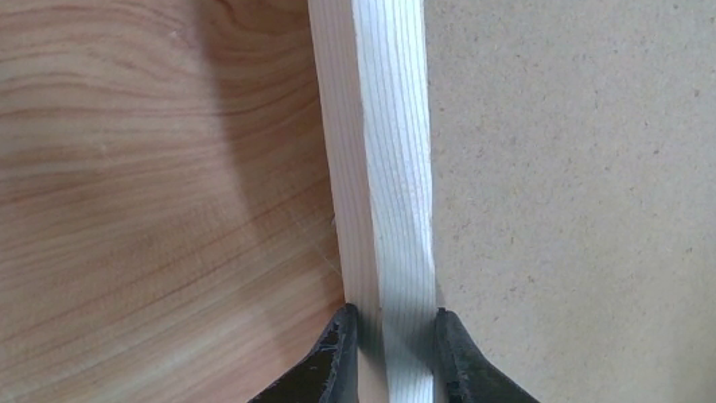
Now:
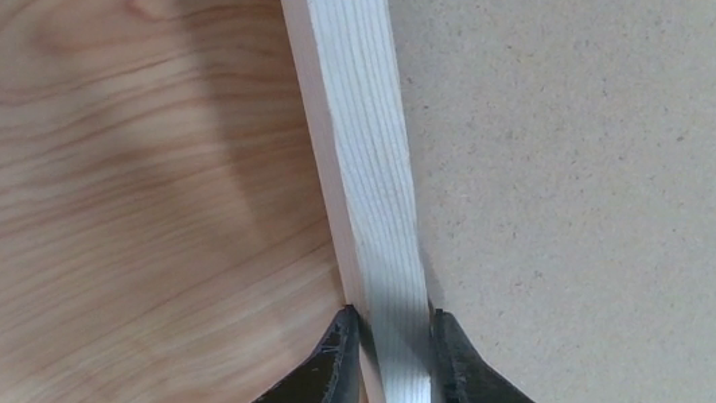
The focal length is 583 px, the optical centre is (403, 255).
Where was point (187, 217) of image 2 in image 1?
[20, 247]
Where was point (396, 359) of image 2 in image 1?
moved
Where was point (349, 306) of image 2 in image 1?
on the gripper
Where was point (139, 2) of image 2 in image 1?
out of view
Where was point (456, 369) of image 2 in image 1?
on the gripper
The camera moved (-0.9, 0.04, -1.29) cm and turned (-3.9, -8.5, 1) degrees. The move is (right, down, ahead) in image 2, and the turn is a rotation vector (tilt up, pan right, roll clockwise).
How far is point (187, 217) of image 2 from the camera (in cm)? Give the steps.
Same point in image 1: (20, 247)
Lens distortion: small
With the camera's turn undone = (20, 247) rotated by (3.9, 8.5, -1) degrees = (132, 215)
Parallax in x = 132 - 187 = -55 px
Pixels from centre = 132 - 403 = -271 px
Depth = (focal length * move right - pixels from centre * move ahead) / parallax = (583 * (-0.9) - (-271) * (-1.29)) / (-55) = (-524.7 - 349.59) / (-55) = -874.29 / (-55) = 15.9 cm
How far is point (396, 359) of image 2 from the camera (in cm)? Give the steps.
Same point in image 1: it moved, so can't triangulate
Depth: about 14.5 cm
